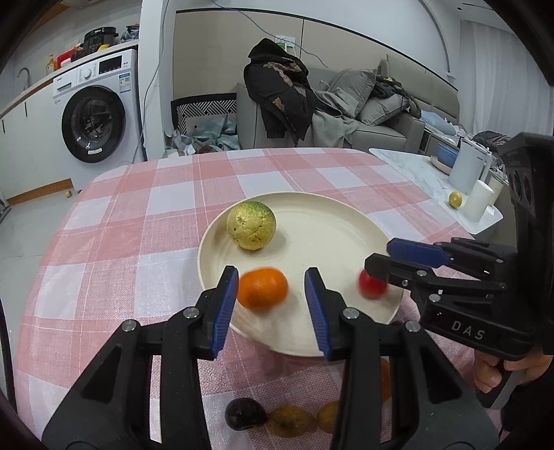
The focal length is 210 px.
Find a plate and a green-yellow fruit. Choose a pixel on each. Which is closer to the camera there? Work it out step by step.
Plate: at (320, 232), depth: about 28.5 cm
Green-yellow fruit: at (251, 222), depth: about 22.4 cm
Depths: 22.4 < 28.5
Closer to the camera: green-yellow fruit
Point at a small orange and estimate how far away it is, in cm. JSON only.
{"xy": [262, 288], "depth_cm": 17.0}
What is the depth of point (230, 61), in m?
1.503
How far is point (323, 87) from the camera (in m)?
1.755
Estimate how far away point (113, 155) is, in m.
1.201
